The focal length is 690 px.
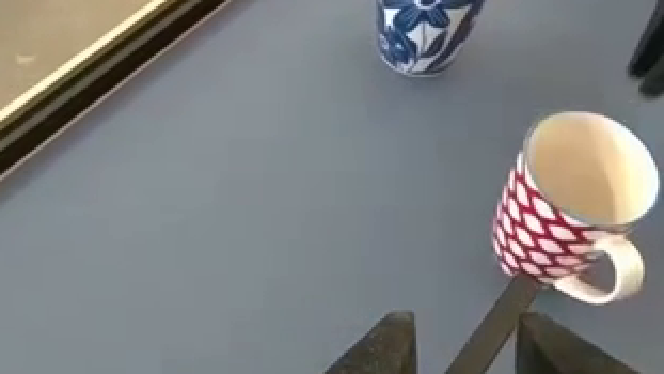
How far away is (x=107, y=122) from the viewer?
0.516 metres

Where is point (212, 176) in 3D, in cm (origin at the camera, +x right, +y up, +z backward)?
(-8.2, 0.7, -49.9)

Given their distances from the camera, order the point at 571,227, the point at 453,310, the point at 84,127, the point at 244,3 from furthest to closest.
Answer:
the point at 244,3, the point at 84,127, the point at 453,310, the point at 571,227

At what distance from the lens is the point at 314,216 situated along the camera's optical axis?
19.18 inches

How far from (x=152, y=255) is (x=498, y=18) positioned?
359 millimetres

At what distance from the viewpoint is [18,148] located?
491mm

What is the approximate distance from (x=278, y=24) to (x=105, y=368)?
30.3 cm

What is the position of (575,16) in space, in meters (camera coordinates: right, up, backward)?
(0.224, 0.156, -0.621)

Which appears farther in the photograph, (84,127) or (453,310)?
(84,127)

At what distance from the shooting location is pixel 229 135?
51.9 cm

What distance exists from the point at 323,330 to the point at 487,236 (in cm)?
13.7

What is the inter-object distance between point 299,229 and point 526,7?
30.9 centimetres

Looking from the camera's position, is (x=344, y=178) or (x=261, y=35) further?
(x=261, y=35)

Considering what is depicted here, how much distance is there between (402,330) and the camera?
9.5 cm

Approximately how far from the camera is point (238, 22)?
0.579 m

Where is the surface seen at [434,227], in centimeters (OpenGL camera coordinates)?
(7.4, -2.9, -48.9)

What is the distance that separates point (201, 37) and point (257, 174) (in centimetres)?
13.6

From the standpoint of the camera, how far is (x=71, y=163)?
1.625 ft

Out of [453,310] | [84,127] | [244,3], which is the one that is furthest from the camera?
[244,3]

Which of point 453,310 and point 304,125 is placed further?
point 304,125

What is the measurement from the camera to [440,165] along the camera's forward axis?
518 mm

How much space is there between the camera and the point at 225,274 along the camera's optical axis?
459 millimetres

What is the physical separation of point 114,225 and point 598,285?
0.327m
